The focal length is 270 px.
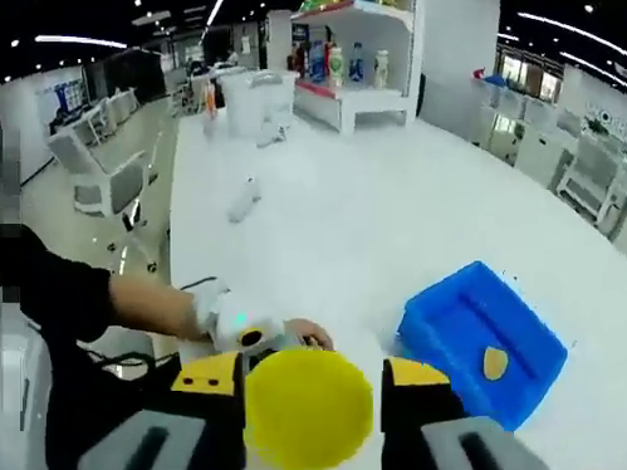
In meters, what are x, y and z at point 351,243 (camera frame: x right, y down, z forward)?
(0.075, 0.016, 0.524)

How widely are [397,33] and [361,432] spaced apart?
4.234 ft

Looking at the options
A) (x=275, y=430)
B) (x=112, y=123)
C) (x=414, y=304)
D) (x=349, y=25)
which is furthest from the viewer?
(x=112, y=123)

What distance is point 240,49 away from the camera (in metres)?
5.37

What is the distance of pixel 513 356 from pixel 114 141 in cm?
609.2

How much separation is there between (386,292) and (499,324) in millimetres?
208

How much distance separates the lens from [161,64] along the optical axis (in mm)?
4944

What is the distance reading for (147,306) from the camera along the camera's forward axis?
1.086 feet

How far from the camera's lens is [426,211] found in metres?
0.60

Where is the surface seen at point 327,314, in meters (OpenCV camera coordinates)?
(0.021, 0.124, 0.400)

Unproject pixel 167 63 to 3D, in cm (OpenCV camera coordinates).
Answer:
(-376.8, -438.7, 497.7)

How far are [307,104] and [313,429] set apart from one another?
132.5cm

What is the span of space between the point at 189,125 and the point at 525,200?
1.62 meters

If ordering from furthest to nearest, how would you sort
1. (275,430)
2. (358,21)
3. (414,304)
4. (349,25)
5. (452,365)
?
(349,25), (358,21), (414,304), (452,365), (275,430)

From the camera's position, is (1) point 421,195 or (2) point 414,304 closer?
(2) point 414,304

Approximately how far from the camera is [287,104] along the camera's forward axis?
100.3cm

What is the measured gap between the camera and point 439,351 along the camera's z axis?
27.3 cm

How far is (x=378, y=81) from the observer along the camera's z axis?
1.03m

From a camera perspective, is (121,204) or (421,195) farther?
(121,204)

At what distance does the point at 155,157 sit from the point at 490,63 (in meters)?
4.53

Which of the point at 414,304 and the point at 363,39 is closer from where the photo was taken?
the point at 414,304

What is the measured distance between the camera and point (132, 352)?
0.42m

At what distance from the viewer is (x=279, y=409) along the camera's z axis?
11.0 centimetres
